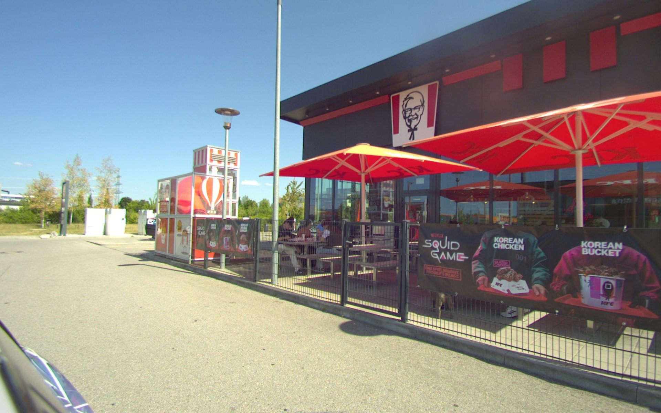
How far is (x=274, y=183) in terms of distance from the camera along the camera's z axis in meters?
6.86

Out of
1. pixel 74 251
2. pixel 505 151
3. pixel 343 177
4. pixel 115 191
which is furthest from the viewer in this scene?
pixel 115 191

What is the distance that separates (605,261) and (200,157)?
1175 cm

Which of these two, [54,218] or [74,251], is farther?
[54,218]

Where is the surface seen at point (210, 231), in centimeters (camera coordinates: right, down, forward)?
(-286, 62, 854)

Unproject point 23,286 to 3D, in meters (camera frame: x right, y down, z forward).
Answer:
(-6.29, 1.66, 7.16)

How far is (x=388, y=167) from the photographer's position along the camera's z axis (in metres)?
9.63

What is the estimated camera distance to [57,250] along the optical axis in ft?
52.1

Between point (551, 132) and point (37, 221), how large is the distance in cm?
5714

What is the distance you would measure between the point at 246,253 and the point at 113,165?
47.1m

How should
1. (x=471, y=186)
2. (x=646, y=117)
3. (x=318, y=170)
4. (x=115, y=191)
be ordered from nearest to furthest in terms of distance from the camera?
(x=646, y=117) → (x=318, y=170) → (x=471, y=186) → (x=115, y=191)

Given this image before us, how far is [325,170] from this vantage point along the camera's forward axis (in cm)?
974

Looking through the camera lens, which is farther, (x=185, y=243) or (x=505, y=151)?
(x=185, y=243)

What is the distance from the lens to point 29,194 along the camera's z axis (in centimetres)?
3947

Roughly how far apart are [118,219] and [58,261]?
1996 cm

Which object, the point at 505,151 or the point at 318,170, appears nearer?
the point at 505,151

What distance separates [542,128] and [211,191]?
27.1 ft

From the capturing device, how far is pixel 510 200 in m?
15.5

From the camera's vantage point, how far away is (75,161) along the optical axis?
1762 inches

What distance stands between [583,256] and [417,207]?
612 inches

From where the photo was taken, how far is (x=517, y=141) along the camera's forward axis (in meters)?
6.49

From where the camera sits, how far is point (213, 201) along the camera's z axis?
1012cm

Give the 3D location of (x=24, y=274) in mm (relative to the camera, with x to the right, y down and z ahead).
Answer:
(-7689, 1712, 8779)
